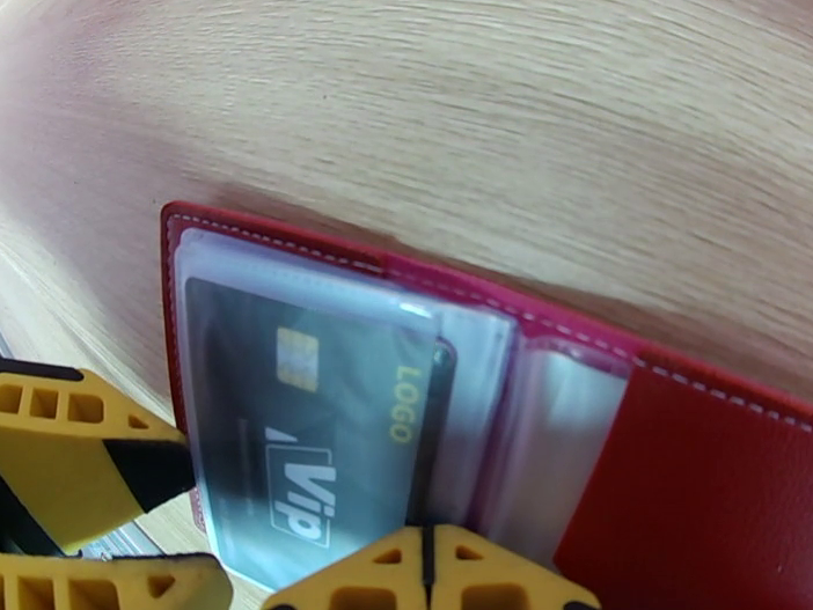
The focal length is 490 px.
Q1. In the camera image, which side of the hand is the grey credit card on: right or left?
A1. left

Q2. is the card holder at (669, 501) on the left of the claw? (Y/N)
A2. N

